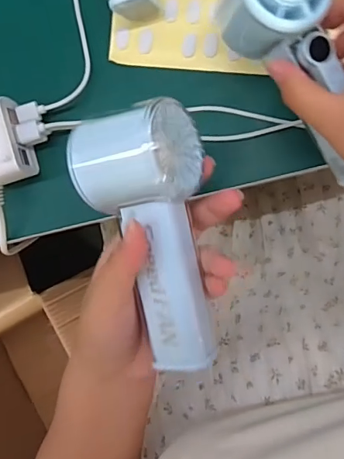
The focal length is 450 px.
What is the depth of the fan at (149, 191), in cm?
25.6
